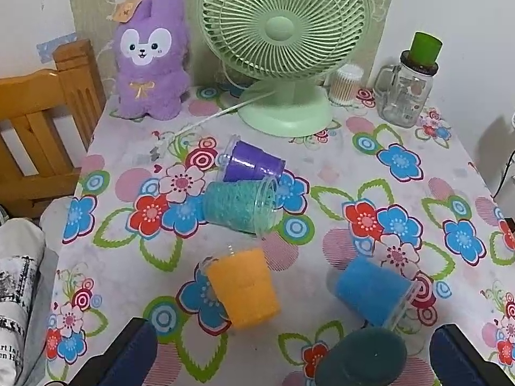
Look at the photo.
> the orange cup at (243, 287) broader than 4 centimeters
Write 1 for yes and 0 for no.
1
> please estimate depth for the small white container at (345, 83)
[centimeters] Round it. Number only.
57
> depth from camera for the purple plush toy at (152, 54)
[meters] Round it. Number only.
0.44
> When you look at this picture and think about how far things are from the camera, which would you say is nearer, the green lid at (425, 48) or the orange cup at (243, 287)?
orange cup
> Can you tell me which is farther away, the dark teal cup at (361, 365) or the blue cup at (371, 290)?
blue cup
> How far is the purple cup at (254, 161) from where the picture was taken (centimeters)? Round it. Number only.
41
